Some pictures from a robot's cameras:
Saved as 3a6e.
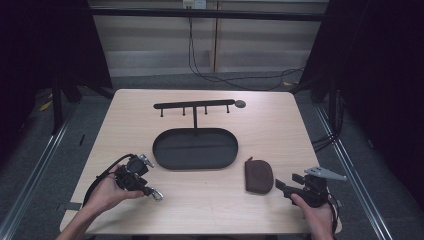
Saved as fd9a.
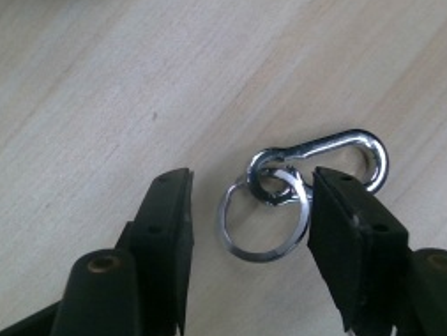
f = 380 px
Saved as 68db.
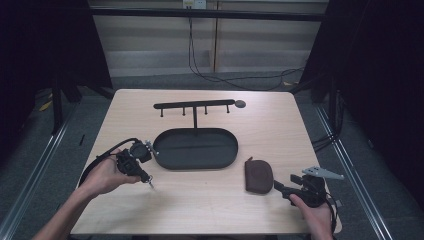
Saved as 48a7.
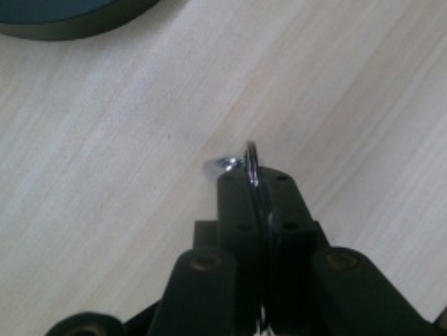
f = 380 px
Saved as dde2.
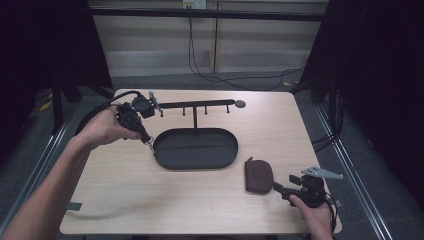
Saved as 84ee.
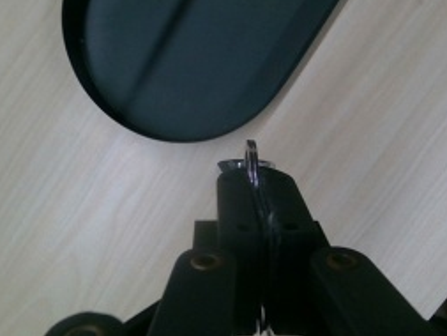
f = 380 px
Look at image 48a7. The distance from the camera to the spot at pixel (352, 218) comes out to 7.3 in.
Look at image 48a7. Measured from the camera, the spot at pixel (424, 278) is 7.6 in away.
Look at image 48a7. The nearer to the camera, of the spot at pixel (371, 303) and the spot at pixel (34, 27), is the spot at pixel (371, 303).
